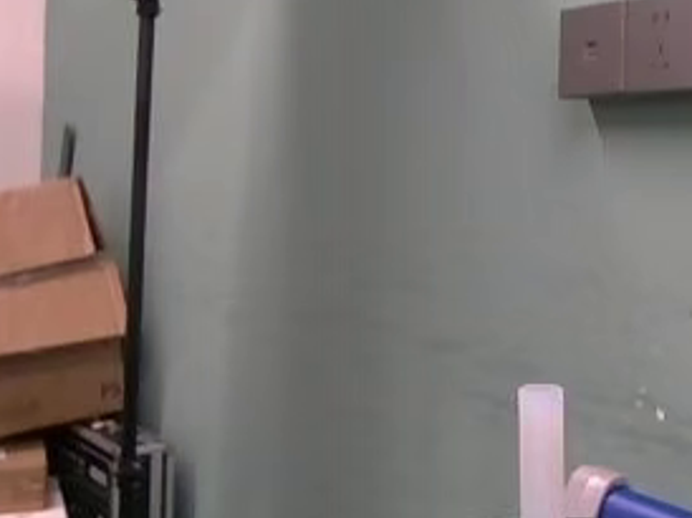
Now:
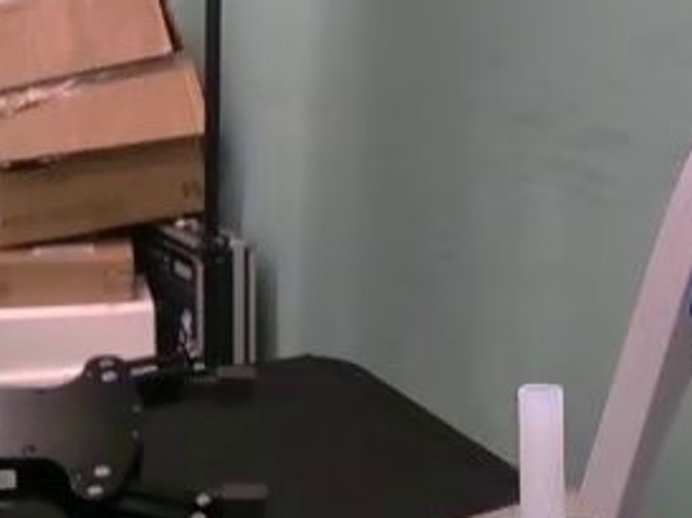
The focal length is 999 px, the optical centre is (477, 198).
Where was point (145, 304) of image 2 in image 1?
[57, 512]
